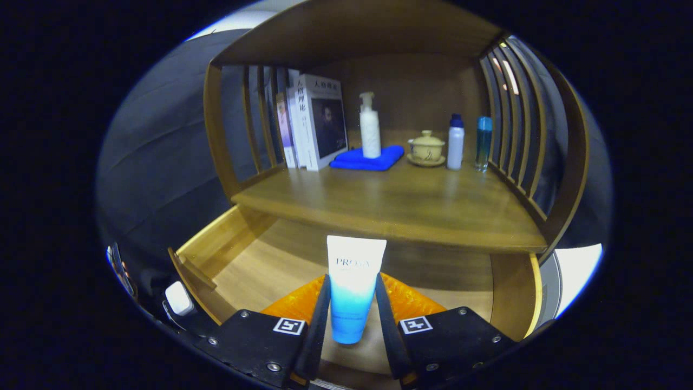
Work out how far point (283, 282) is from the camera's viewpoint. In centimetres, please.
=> The camera is 24.6 centimetres from point (283, 282).
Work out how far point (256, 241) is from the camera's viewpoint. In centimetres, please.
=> The camera is 34.6 centimetres from point (256, 241).
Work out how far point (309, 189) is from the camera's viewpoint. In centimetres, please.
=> The camera is 30.2 centimetres from point (309, 189).
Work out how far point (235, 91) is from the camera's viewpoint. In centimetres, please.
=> The camera is 60.9 centimetres from point (235, 91).
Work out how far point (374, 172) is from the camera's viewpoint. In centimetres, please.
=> The camera is 34.2 centimetres from point (374, 172).
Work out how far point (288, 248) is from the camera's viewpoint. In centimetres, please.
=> The camera is 32.1 centimetres from point (288, 248).
